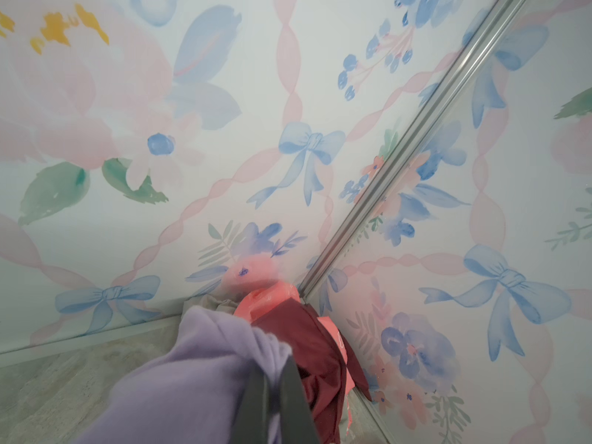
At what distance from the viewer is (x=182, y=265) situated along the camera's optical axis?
16.99 inches

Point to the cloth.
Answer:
(199, 376)

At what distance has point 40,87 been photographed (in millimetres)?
201

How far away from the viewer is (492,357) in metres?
0.475

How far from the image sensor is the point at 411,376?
0.568m

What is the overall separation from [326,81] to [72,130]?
1.047ft

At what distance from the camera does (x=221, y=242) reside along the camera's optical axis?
0.455 metres

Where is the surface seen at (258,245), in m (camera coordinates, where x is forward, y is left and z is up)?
(0.524, 0.083, -0.049)

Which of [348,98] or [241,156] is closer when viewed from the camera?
[241,156]

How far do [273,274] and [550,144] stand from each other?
0.555 meters

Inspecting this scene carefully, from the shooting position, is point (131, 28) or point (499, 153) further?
point (499, 153)

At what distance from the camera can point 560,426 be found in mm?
417

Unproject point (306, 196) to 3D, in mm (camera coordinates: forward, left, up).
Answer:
(513, -18, 48)

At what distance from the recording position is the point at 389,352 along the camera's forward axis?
23.72 inches

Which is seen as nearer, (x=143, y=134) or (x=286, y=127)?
(x=143, y=134)

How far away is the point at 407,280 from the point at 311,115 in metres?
0.401

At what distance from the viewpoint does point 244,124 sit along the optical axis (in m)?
0.337

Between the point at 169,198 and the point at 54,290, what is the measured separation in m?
0.201
